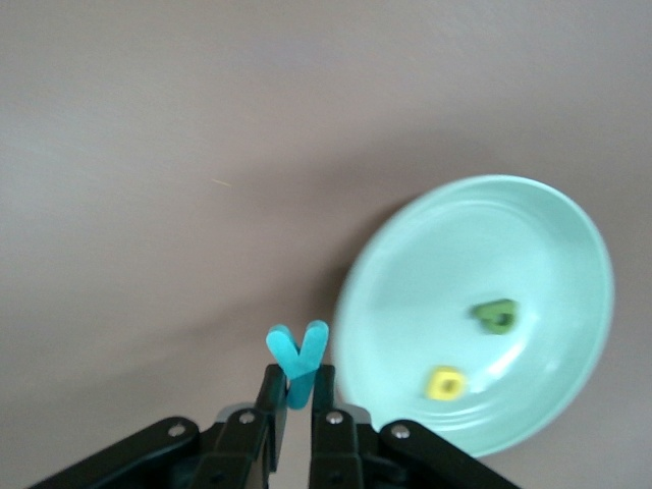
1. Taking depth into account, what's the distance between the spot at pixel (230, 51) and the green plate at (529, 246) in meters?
0.228 m.
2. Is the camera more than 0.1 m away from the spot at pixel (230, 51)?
Yes.
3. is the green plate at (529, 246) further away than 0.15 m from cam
Yes.
